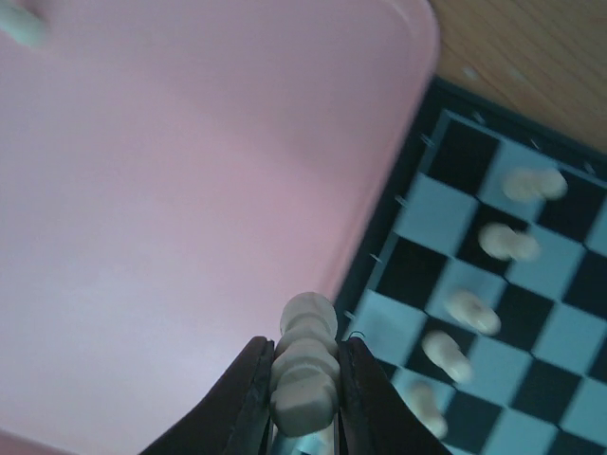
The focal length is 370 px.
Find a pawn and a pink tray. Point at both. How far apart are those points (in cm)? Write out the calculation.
Pawn: at (439, 346), depth ≈ 18.3 cm
Pink tray: at (199, 149), depth ≈ 19.1 cm
Gap across the image ≈ 15.6 cm
Depth gap = 19.1 - 18.3 = 0.8 cm
Total distance = √(gap across the image² + depth gap²) = √(15.6² + 0.8²) = 15.6 cm
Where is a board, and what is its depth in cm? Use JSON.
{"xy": [534, 398], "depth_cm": 19.8}
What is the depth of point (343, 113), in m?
0.191
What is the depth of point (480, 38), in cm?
19.2
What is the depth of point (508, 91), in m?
0.195
